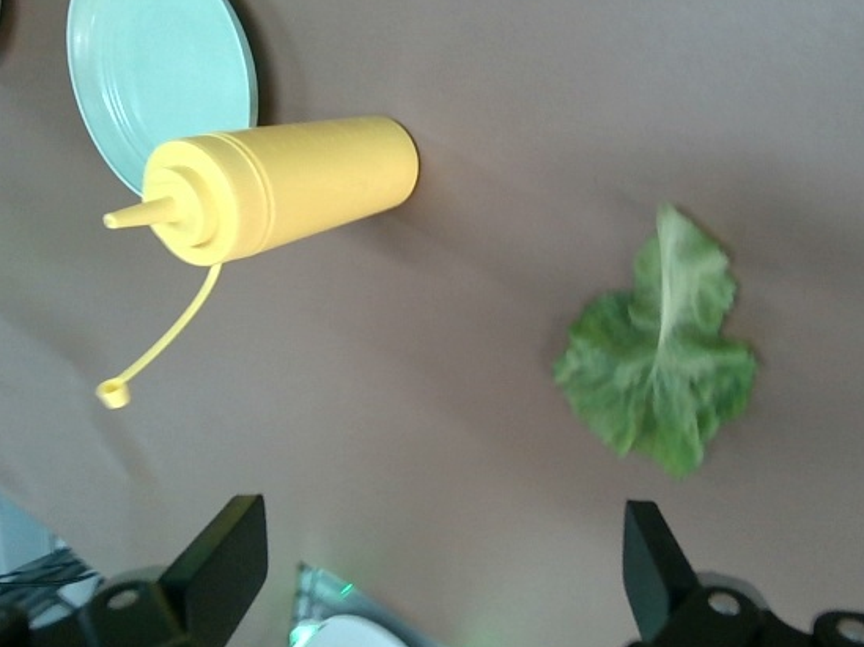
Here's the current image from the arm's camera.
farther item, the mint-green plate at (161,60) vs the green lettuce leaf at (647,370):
the mint-green plate
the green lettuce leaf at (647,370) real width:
11.0 cm
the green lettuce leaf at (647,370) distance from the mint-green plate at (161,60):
44.4 cm
